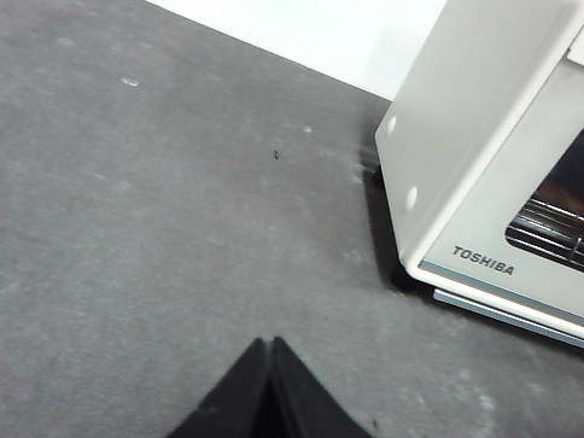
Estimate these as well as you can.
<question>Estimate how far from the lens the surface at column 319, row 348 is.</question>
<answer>0.303 m</answer>
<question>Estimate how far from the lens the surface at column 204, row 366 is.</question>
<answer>0.262 m</answer>
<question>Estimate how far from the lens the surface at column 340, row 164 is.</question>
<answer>0.508 m</answer>
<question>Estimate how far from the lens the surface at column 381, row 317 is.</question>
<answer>0.347 m</answer>
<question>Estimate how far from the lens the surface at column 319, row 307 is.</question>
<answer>0.331 m</answer>
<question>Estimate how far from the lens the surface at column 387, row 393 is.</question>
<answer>0.296 m</answer>
